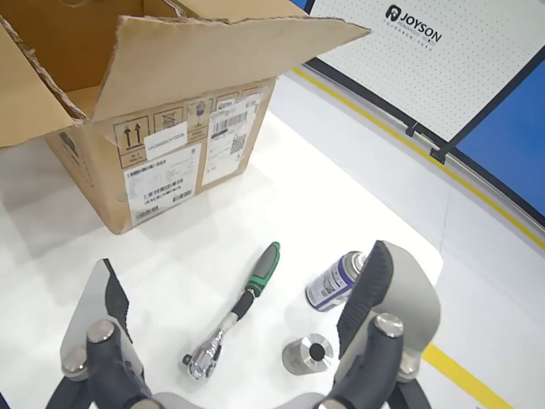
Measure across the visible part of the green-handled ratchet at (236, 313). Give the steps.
Physical size ~ 16.2 cm
Edge pixels: (190, 375), (279, 258)
Apparent size = sqrt((279 - 190)**2 + (375 - 258)**2) = 147 px
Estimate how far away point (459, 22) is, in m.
1.488
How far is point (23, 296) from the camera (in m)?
0.266
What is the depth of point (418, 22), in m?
1.607
